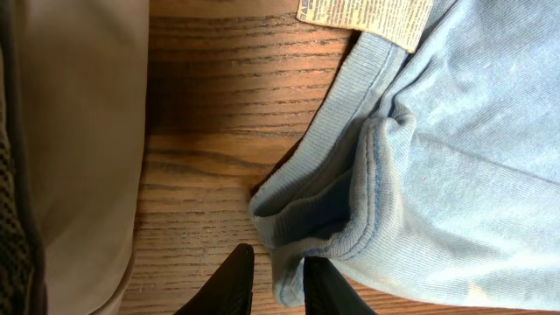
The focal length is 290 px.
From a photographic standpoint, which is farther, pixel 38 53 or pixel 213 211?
pixel 213 211

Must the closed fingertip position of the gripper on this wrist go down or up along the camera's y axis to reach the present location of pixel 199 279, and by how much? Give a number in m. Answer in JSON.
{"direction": "down", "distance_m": 0.022}

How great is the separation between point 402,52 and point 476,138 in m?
0.05

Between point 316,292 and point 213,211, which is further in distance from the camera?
point 213,211

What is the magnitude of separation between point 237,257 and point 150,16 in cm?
8.3

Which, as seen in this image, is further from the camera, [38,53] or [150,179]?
[150,179]

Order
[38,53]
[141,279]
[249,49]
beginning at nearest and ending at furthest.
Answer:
1. [38,53]
2. [249,49]
3. [141,279]

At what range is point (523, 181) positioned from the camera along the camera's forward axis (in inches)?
5.01

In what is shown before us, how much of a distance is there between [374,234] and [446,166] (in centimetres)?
4.6

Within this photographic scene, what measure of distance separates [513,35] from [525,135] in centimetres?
4.3

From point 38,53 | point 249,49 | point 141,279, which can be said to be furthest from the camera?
point 141,279

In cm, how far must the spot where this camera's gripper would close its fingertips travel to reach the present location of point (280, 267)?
2.5

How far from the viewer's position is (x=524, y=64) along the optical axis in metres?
0.11

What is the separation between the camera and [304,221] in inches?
4.71

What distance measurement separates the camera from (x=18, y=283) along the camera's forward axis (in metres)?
0.06

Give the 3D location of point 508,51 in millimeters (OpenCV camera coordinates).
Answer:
(89, -42, 110)

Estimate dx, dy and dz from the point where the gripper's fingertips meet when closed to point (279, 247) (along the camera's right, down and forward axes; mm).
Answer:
(0, 4, 27)

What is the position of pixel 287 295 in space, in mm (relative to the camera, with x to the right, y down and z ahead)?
(3, 57, 118)

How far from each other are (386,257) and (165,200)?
93 millimetres

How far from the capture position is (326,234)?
0.389 ft

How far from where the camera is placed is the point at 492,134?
121mm

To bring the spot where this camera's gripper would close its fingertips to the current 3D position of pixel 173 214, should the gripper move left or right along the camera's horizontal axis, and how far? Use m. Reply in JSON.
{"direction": "left", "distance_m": 0.044}

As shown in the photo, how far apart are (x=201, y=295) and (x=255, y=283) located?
8.1 cm

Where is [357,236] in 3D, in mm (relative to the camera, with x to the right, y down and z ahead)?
(29, 30, 108)

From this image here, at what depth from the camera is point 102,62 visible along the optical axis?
0.262 ft

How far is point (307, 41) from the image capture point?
104mm

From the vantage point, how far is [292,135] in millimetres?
115
